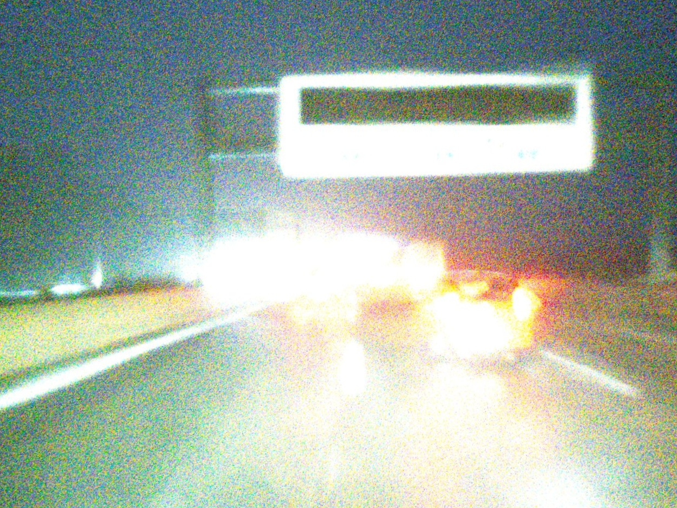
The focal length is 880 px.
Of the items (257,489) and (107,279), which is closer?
(257,489)

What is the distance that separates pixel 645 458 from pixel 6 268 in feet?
35.9

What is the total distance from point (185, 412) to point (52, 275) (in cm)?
1023

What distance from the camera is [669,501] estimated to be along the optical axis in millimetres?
5902

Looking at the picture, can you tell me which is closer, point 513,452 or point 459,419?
point 513,452

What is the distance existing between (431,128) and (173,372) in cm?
2554

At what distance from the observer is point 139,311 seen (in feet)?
67.1

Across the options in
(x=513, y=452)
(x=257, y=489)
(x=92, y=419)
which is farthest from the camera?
(x=92, y=419)

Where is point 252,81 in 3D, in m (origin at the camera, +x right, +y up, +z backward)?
(-3.61, 6.91, -37.10)

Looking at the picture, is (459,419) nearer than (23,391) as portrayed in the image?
Yes

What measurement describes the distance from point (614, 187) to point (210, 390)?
28.4 m

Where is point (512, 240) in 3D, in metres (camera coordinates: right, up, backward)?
(7.32, 0.54, -36.65)

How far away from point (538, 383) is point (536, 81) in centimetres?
2601

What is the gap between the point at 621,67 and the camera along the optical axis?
117ft

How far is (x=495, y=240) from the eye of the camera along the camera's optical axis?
3666cm

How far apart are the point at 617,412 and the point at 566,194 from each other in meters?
27.8

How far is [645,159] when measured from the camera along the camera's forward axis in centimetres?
3610

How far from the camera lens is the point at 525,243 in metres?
36.6

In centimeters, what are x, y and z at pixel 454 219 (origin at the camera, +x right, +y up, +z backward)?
(487, 138, -3661)

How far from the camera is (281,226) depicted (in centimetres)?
3663

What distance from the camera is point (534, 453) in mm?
7313

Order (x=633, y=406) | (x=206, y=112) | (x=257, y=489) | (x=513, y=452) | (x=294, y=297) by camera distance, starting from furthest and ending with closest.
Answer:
(x=206, y=112) → (x=294, y=297) → (x=633, y=406) → (x=513, y=452) → (x=257, y=489)

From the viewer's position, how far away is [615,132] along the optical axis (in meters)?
36.0
